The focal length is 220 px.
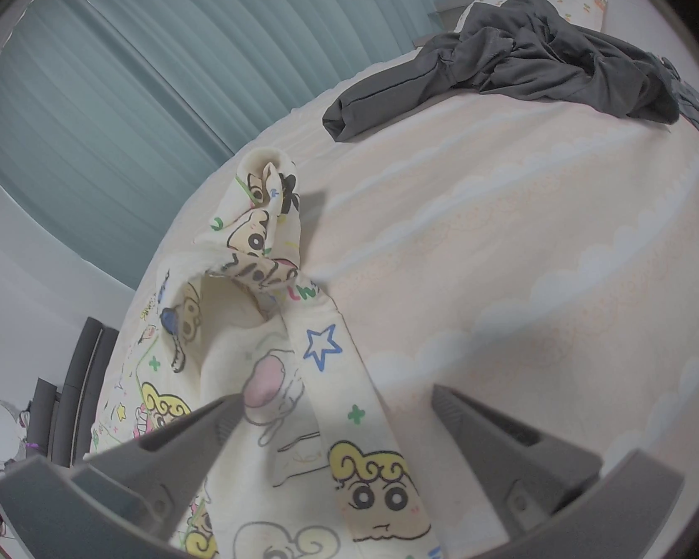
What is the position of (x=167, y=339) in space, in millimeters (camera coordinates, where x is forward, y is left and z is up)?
(68, 74, -24)

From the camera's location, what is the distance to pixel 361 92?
7.75 inches

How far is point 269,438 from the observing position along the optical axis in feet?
0.274

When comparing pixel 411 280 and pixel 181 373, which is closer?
pixel 181 373

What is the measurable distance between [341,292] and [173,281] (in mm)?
89

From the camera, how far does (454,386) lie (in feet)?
0.256

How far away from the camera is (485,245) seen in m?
0.103

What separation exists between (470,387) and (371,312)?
6.0 cm

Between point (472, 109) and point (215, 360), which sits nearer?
point (215, 360)

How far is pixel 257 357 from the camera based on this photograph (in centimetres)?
10.0

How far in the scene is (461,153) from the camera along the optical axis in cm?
14.7

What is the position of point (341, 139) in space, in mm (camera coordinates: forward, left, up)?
(263, 8, 188)

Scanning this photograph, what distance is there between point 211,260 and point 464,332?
0.112 m

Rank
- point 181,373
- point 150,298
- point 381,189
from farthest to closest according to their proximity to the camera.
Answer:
point 150,298 > point 381,189 > point 181,373

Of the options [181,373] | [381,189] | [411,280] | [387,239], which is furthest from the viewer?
[381,189]

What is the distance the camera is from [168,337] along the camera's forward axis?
0.068 m

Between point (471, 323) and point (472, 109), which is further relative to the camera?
point (472, 109)

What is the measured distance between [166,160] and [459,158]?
1583 millimetres

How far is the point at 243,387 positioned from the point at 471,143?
23.0 centimetres

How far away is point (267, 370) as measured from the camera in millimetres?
101

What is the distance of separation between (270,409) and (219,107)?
1434mm

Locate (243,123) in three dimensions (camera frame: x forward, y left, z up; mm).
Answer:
(974, 581, 892)

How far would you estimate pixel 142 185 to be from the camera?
3.240 ft
